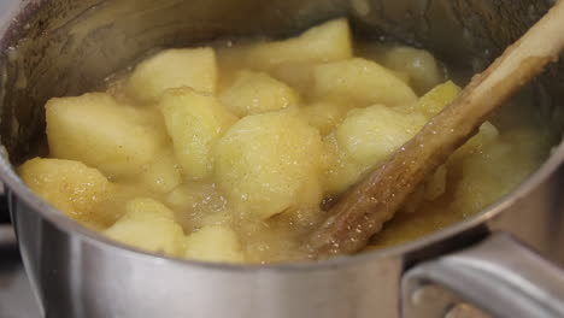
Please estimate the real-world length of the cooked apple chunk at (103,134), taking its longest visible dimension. 3.8 cm
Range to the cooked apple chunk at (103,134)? 38.7 cm
